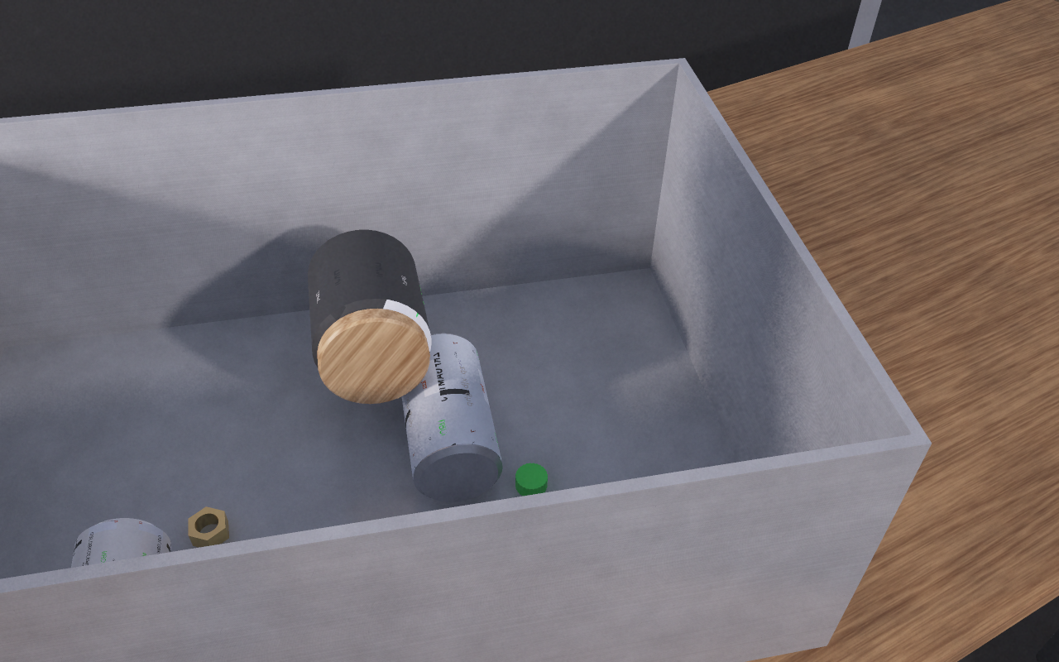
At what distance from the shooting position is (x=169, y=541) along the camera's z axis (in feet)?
2.087

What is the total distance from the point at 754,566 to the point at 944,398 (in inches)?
13.87

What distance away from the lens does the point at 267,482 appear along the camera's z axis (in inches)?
27.96

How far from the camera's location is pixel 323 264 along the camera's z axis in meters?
0.708

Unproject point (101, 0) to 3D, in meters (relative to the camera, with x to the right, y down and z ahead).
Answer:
(-0.476, -0.367, 1.028)

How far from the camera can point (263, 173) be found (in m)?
0.736

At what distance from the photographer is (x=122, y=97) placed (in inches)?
43.61

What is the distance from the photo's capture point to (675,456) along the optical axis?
0.734 meters

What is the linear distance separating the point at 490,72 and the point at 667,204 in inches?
24.47

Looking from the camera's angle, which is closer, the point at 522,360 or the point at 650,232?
the point at 522,360

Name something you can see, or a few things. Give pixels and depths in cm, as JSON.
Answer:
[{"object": "can", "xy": [452, 424], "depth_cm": 66.8}, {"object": "jar", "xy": [367, 318], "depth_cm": 64.4}]

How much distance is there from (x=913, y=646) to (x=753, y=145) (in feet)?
1.976

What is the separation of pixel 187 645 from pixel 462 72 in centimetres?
101.5

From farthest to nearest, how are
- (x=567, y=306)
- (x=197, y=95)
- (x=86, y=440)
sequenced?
(x=197, y=95) > (x=567, y=306) > (x=86, y=440)

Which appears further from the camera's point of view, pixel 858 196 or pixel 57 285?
pixel 858 196

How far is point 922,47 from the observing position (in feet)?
4.011

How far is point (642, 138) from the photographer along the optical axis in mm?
786

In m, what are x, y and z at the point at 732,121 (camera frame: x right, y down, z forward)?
(0.239, -0.247, 1.088)
